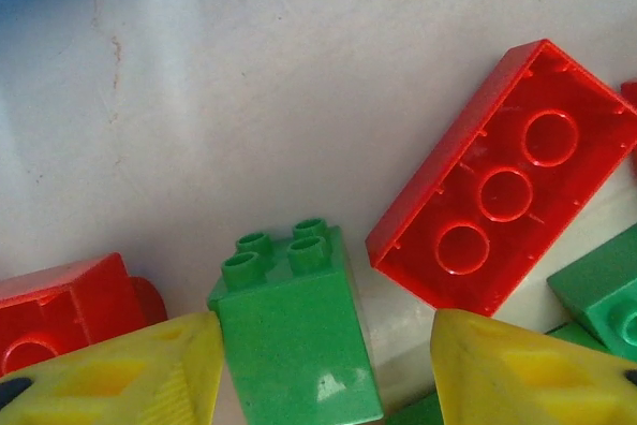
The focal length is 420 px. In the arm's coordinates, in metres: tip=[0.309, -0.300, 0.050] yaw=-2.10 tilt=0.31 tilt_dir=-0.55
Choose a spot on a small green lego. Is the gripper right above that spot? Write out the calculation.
Small green lego: pixel (292, 331)
Where the gripper would land: (326, 331)
Gap right in the image ≈ -0.007 m
Gap up in the image ≈ 0.003 m
Image right, in the arm's axes = (cos(yaw), sin(yaw)) = (cos(-2.10), sin(-2.10)) = (-0.505, -0.863)
Image up, in the arm's axes = (-sin(yaw), cos(yaw)) = (0.863, -0.505)
Move = gap right · image right + gap up · image up = -0.007 · (-0.505, -0.863) + 0.003 · (0.863, -0.505) = (0.006, 0.005) m
Goal = tip + move = (0.309, -0.300) + (0.006, 0.005) = (0.315, -0.295) m
Distance to move = √(0.006² + 0.005²) = 0.008 m
Lined up (within 0.02 m)? 0.008 < 0.02, so yes
